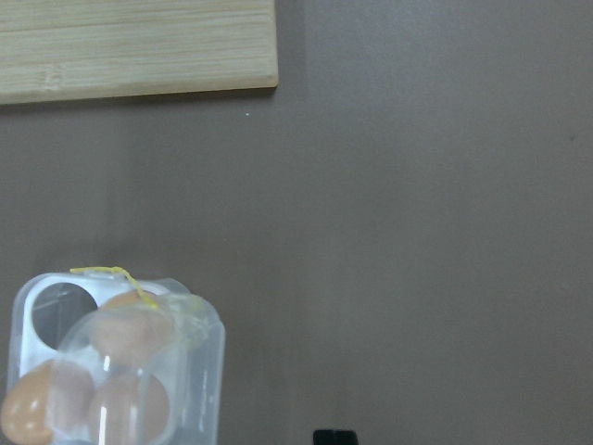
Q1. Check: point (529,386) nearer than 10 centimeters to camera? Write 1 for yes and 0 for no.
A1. 0

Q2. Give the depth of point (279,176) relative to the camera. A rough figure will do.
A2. Around 30 centimeters

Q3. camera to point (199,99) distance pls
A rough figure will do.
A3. Around 30 centimeters

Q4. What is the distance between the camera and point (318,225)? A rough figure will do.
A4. Around 29 centimeters

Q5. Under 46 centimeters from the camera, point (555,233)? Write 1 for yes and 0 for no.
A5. 1

